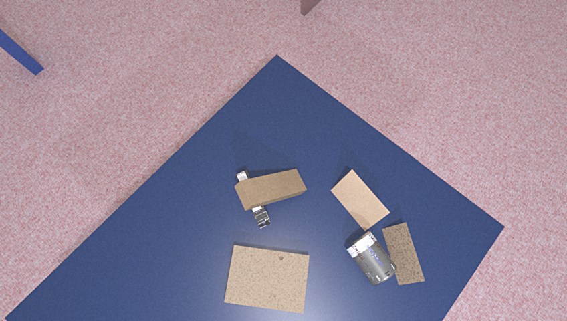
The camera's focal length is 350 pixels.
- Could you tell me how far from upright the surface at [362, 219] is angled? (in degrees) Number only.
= 34
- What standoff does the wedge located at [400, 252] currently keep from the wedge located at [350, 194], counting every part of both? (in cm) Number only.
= 2.3
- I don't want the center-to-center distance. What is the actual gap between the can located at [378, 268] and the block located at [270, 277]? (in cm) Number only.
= 9.3
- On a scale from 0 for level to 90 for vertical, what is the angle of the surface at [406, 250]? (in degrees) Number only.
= 48
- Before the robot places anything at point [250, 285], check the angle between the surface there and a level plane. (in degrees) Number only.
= 0
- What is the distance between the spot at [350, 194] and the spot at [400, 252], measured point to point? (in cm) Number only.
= 18.9
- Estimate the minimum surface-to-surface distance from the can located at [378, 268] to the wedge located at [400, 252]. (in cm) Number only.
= 1.8
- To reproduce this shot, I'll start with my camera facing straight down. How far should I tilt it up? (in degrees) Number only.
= 18
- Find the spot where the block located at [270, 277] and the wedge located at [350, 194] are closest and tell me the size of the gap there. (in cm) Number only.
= 15.6
